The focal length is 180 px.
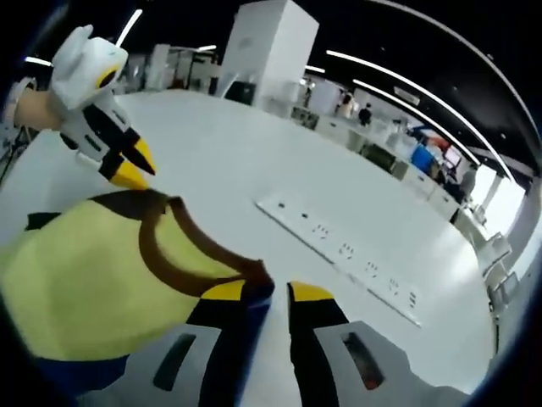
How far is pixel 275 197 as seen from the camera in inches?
10.23

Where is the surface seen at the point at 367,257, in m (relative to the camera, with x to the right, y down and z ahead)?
(0.133, 0.071, 0.206)

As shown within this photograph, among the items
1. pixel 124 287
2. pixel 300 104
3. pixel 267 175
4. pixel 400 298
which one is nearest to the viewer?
pixel 124 287

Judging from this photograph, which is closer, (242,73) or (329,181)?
(329,181)

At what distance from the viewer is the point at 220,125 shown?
0.495m

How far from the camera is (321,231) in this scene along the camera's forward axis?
0.225 meters

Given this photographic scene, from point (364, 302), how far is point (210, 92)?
3774 mm

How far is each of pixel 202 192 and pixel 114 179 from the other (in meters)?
0.118

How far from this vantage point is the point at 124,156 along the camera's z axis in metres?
0.161

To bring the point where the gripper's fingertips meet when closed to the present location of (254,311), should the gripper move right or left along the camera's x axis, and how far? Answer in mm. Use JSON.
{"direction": "left", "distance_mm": 22}

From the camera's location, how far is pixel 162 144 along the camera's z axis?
12.28 inches

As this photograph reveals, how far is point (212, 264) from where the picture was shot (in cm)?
14.7

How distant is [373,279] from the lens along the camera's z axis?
0.177 m

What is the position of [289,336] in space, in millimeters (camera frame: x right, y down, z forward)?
(17, 104, 114)

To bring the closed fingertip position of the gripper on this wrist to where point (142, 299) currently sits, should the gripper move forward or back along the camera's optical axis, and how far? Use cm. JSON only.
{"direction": "back", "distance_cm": 2.8}

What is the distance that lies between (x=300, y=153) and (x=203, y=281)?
1.300 ft

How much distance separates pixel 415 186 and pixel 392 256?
1.871 meters

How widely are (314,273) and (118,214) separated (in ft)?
0.732

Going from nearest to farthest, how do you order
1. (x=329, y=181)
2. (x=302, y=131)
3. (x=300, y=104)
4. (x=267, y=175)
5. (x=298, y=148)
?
(x=267, y=175) → (x=329, y=181) → (x=298, y=148) → (x=302, y=131) → (x=300, y=104)

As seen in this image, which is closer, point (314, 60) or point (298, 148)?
point (298, 148)

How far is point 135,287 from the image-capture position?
4.12 inches

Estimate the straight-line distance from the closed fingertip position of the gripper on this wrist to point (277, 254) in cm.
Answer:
5.3

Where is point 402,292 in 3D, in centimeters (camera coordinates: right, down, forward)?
(17.6, 11.6, 16.5)

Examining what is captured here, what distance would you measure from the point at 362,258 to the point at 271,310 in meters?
0.140

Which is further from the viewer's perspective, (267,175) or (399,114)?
(399,114)

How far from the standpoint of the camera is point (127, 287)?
10.0 cm

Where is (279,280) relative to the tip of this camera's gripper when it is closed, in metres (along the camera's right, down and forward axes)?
(-0.001, 0.015, 0.028)
